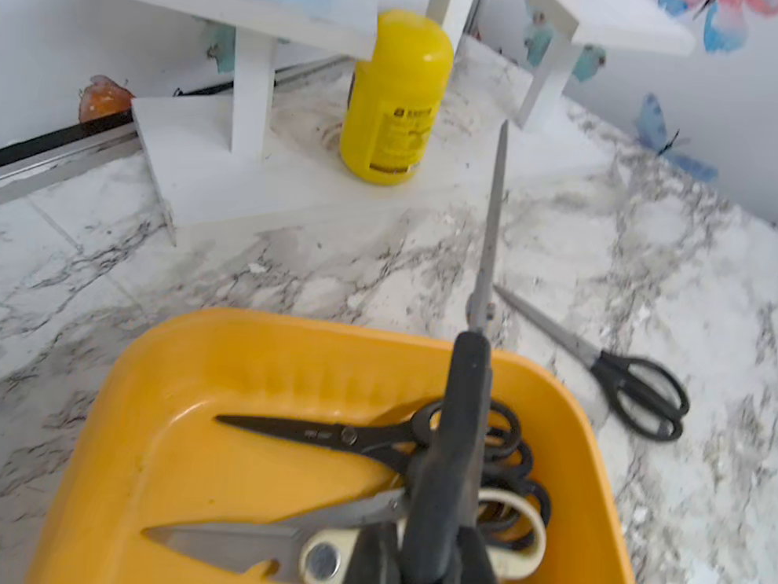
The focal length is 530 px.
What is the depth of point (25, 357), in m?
0.291
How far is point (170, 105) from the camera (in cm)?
44.7
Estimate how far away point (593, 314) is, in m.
0.455
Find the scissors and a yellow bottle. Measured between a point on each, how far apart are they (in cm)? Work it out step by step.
Scissors: at (636, 393), depth ≈ 39.7 cm
Yellow bottle: at (400, 82), depth ≈ 38.9 cm
Difference across the image ≈ 27.9 cm
Depth difference = 39.7 - 38.9 = 0.8 cm
Distance = √(difference across the image² + depth difference²) = √(27.9² + 0.8²) = 27.9 cm
